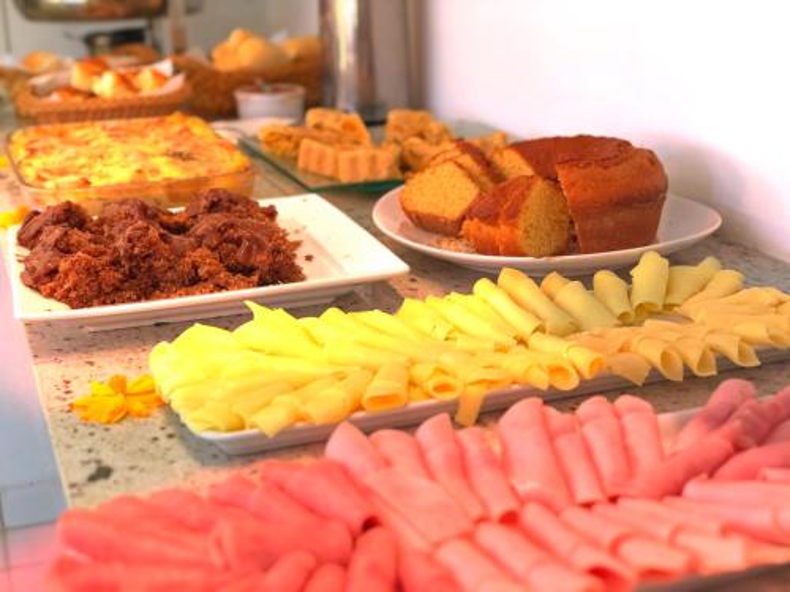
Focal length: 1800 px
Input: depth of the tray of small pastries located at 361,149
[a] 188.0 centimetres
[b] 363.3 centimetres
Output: a
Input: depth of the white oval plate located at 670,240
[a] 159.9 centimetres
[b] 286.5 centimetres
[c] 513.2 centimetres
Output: a
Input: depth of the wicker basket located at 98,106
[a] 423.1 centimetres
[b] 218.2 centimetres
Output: b
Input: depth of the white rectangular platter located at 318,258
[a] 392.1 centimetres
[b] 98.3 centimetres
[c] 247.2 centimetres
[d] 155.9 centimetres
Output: d
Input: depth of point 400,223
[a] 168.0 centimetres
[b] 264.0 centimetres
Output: a
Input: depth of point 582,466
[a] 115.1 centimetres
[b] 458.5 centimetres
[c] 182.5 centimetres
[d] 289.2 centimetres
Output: a
